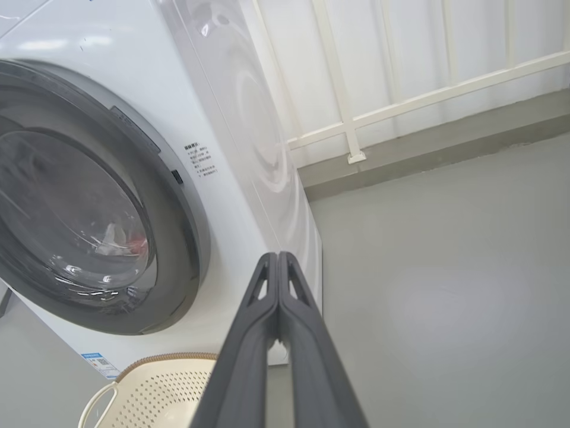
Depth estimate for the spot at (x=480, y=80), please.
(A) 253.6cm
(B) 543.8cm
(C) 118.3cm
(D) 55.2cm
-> C
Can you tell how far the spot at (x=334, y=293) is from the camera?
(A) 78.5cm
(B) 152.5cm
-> A
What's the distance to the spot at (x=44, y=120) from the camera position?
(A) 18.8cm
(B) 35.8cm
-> B
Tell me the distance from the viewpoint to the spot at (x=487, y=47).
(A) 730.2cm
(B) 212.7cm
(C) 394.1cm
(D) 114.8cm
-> D
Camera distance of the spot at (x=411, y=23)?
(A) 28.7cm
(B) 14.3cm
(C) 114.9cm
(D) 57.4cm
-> C
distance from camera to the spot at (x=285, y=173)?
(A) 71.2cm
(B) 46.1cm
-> A
